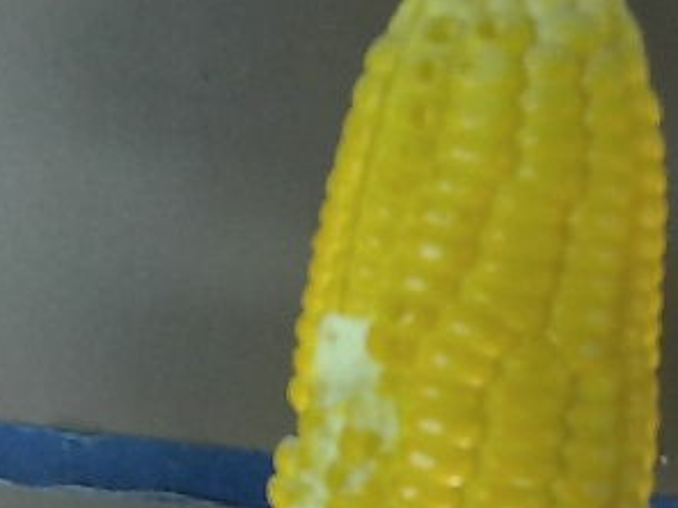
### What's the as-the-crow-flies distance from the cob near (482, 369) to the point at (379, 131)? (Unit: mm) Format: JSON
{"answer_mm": 31}

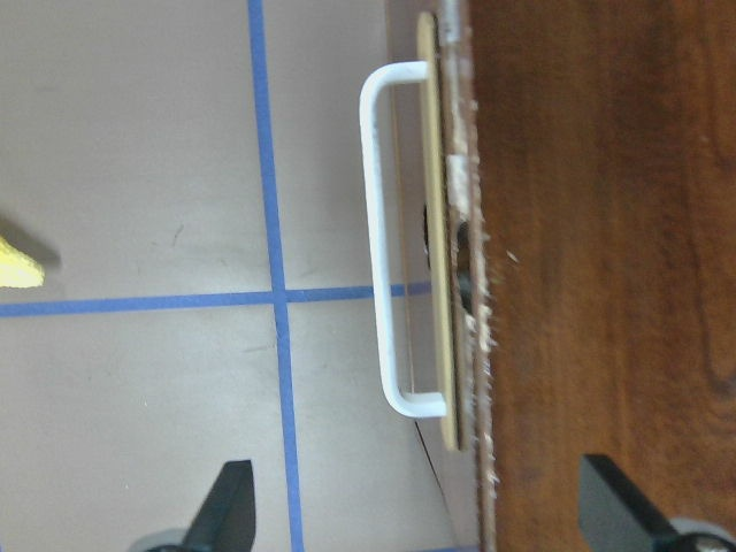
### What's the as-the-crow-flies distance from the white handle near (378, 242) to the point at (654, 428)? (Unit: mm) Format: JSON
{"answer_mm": 141}

